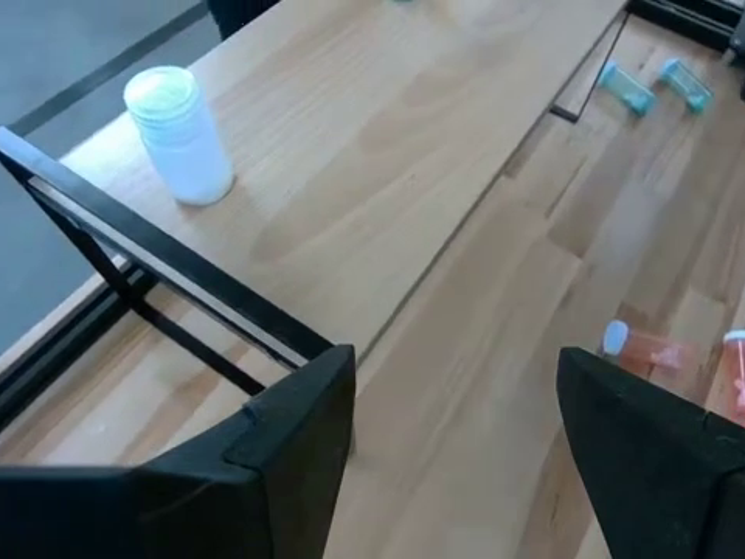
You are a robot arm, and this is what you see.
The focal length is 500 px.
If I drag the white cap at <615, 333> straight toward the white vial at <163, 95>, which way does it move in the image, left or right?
Left
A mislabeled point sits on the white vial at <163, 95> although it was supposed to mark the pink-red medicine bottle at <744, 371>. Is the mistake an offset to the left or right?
Left
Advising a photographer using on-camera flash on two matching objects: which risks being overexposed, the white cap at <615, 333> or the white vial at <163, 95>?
The white vial
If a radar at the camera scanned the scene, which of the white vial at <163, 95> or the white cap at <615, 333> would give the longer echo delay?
The white cap
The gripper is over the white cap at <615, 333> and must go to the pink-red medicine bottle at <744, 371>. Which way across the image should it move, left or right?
Right
